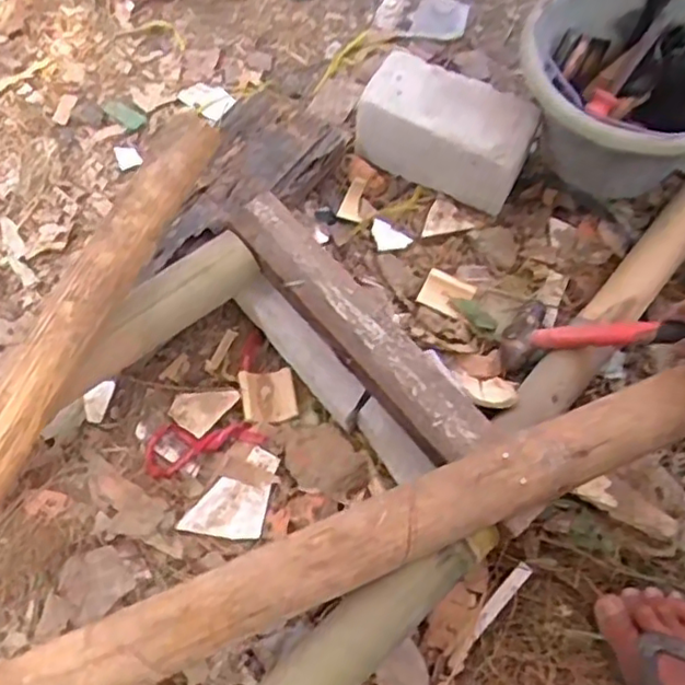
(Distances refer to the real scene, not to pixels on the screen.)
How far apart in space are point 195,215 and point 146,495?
31.2 cm

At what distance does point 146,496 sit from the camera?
723mm

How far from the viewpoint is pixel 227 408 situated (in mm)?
753

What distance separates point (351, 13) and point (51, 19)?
16.90 inches

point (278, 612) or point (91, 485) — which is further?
point (91, 485)

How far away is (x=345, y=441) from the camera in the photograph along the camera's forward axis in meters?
0.735

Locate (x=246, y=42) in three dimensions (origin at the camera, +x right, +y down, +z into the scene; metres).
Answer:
(-0.134, -0.421, 0.990)

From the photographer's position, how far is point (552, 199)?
872mm

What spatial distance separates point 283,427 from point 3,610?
31.8 cm

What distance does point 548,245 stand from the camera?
0.867 meters

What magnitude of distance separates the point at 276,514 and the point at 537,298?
0.400 metres

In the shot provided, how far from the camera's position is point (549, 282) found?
851 mm

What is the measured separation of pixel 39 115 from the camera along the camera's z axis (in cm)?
93.3

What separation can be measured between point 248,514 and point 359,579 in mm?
189

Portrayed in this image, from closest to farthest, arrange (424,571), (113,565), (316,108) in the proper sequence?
(424,571), (113,565), (316,108)

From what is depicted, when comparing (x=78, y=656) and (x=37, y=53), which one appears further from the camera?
(x=37, y=53)

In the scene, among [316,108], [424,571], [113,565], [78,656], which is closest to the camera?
[78,656]

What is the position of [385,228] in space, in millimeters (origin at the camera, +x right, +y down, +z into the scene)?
(53, -140, 863)

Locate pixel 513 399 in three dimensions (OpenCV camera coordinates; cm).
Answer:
(17.5, 5.9, 72.3)

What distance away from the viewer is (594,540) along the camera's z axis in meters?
0.701

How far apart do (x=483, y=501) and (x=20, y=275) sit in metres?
0.592

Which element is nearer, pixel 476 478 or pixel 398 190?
pixel 476 478

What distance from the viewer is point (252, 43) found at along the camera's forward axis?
3.249 ft
